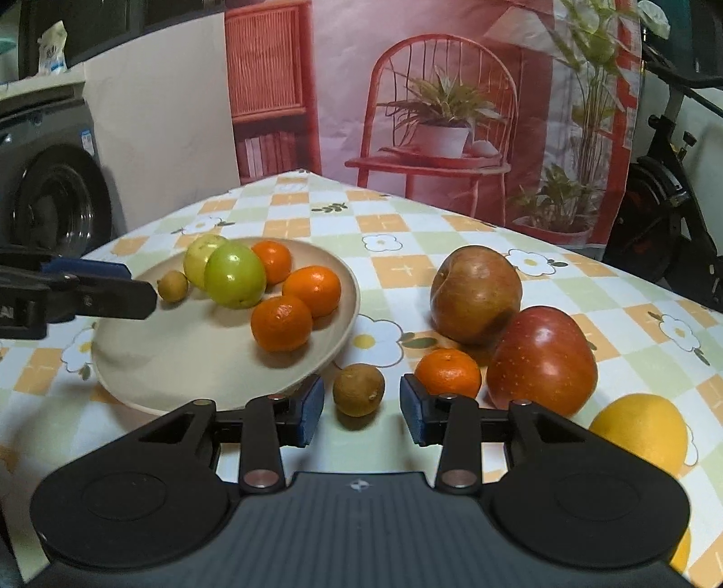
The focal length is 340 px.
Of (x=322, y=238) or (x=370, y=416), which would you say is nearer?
(x=370, y=416)

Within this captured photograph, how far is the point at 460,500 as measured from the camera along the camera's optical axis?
50mm

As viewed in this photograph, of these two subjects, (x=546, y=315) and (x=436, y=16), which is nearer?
(x=546, y=315)

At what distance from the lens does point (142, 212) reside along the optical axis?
109.6 cm

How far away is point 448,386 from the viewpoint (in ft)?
0.523

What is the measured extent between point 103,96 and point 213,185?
610mm

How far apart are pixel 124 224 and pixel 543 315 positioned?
1.449 m

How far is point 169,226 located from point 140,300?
1.061ft

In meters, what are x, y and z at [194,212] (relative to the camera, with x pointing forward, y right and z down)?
(0.441, -0.242, -0.126)

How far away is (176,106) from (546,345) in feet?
4.080

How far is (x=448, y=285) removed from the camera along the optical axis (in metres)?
0.199

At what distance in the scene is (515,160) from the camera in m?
0.824

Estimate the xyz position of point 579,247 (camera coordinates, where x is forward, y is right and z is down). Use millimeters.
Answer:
(996, 771, -180)

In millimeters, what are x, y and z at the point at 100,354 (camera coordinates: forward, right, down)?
(173, -172, 37)

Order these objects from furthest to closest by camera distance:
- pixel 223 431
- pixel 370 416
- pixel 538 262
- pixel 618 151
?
pixel 618 151 → pixel 538 262 → pixel 370 416 → pixel 223 431

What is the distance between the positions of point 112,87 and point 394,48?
1000mm

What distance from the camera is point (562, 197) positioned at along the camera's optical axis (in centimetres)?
89.1

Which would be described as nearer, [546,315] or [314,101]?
[546,315]

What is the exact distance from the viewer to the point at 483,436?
0.087 meters

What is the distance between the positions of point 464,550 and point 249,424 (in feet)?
0.194

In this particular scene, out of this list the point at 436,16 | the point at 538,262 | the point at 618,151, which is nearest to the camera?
the point at 538,262

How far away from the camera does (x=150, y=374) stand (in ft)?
0.614

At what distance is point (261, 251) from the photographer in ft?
0.841
